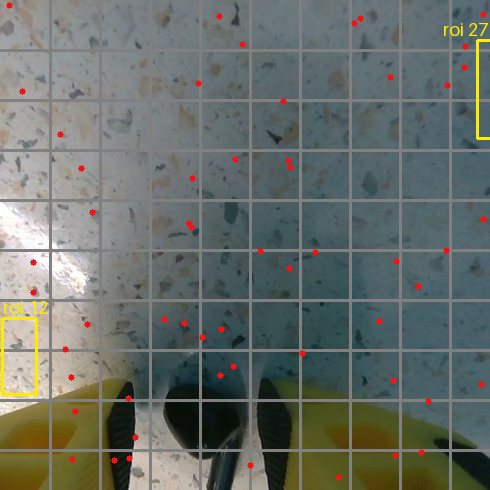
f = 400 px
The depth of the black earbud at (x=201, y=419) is 8.9 centimetres.
